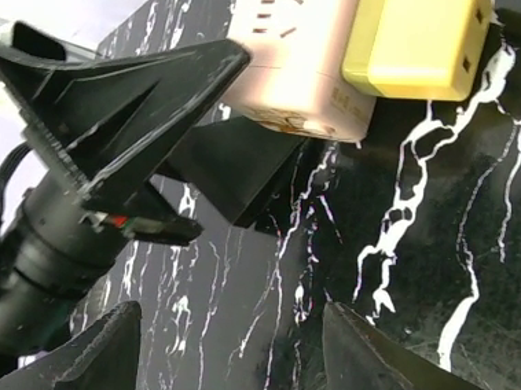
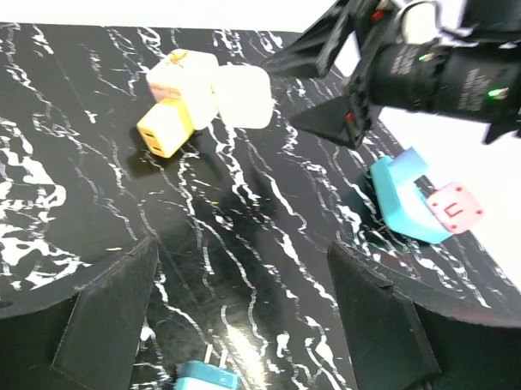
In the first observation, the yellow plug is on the right.
